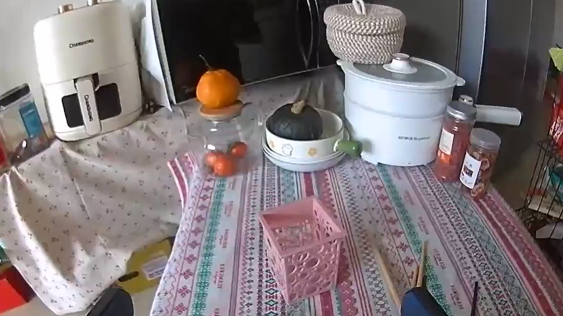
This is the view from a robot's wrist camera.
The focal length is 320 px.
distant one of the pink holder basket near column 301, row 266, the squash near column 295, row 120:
squash
